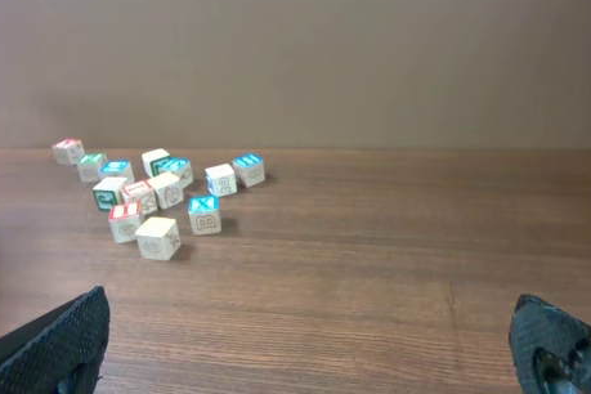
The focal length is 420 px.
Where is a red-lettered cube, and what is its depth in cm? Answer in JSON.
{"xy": [126, 213], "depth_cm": 43.9}
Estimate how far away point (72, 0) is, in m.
0.583
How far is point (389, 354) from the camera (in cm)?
29.6
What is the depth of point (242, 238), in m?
0.430
